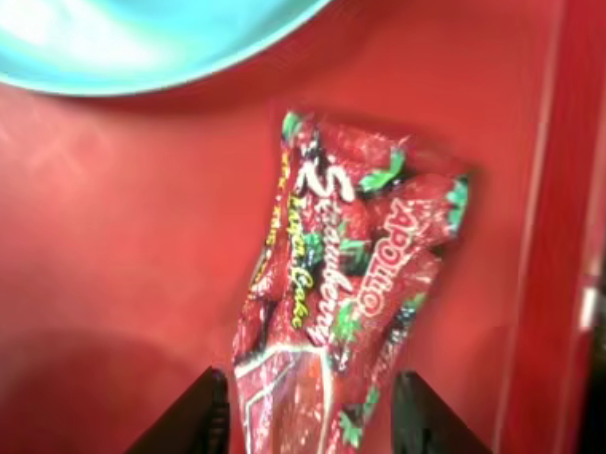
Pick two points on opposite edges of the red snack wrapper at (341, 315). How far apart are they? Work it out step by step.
Physical size ≈ 4.6 cm
Endpoints: (249, 295), (406, 330)
Size in pixels = sqrt((406 - 249)^2 + (330 - 295)^2) = 161 px
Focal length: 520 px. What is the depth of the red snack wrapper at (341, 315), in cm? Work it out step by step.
Depth = focal length * physical size / size in pixels = 520 * 4.6 / 161 = 14.9 cm
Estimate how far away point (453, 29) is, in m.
0.16
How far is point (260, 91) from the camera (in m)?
0.16
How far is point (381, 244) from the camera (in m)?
0.14
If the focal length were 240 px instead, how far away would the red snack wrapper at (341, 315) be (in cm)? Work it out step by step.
Depth = focal length * physical size / size in pixels = 240 * 4.6 / 161 = 6.9 cm
